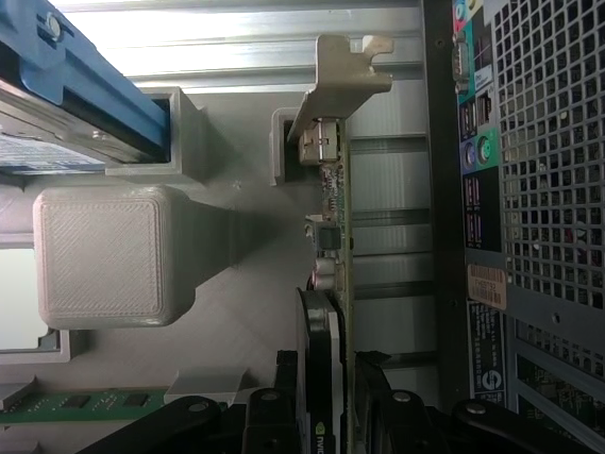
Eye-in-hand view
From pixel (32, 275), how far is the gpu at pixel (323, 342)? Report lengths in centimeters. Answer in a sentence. The real-world distance between pixel (32, 275) and the gpu at pixel (323, 342) is approximately 15.3 centimetres.
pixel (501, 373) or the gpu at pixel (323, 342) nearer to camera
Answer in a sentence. Of pixel (501, 373) and the gpu at pixel (323, 342), the one in front from the camera's view is the gpu at pixel (323, 342).
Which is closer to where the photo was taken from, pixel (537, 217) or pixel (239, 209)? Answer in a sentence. In the comparison between pixel (537, 217) and pixel (239, 209), the closer to the camera is pixel (537, 217).
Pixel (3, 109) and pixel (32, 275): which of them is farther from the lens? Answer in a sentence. In terms of distance to the camera, between pixel (3, 109) and pixel (32, 275) the larger belongs to pixel (32, 275).
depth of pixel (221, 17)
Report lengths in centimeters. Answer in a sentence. The camera sees pixel (221, 17) at a depth of 22.8 centimetres.
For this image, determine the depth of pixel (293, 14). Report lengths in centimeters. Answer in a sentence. The camera sees pixel (293, 14) at a depth of 22.8 centimetres.
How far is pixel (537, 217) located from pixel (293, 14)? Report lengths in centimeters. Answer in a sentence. The actual distance between pixel (537, 217) and pixel (293, 14) is close to 16.4 centimetres.
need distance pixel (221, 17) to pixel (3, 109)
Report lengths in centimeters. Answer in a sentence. The direct distance between pixel (221, 17) and pixel (3, 109) works out to 15.3 centimetres.
